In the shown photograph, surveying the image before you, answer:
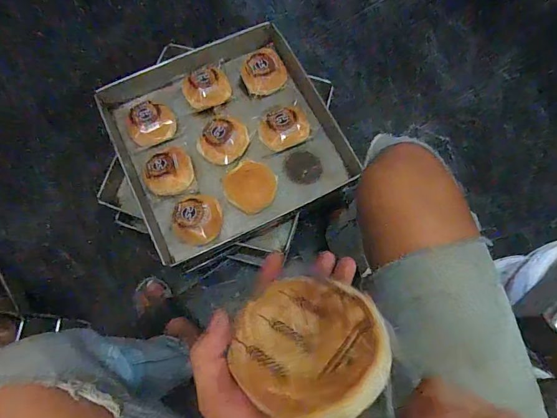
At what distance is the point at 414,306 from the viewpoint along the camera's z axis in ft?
1.20

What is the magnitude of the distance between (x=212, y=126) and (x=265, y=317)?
577 millimetres

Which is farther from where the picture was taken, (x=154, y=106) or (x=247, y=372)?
(x=154, y=106)

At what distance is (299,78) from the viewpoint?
835 mm

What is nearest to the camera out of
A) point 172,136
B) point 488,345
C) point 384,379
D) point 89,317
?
point 384,379

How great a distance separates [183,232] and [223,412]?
20.36 inches

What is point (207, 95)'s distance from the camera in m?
0.79

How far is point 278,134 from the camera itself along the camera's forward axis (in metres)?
0.75

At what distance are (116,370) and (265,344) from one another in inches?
11.87

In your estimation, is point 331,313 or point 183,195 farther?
point 183,195

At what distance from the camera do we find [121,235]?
92.1cm

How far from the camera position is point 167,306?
0.86m

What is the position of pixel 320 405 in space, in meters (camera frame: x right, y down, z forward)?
(0.025, 0.116, 0.221)

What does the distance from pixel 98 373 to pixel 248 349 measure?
27.0 centimetres

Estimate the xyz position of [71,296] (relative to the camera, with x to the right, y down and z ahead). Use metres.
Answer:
(-0.490, 0.206, 0.887)

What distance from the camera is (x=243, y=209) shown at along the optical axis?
738 millimetres

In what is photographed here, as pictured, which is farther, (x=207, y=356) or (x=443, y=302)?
(x=443, y=302)

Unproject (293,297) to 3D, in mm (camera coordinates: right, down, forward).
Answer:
(11, 64, 269)

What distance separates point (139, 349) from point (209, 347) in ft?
1.12

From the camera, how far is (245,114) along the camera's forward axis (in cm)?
81.0

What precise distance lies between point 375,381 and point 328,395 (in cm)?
3.0

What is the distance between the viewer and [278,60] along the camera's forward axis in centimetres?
82.7

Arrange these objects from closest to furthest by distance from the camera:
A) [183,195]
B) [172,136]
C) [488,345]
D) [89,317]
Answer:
[488,345]
[183,195]
[172,136]
[89,317]
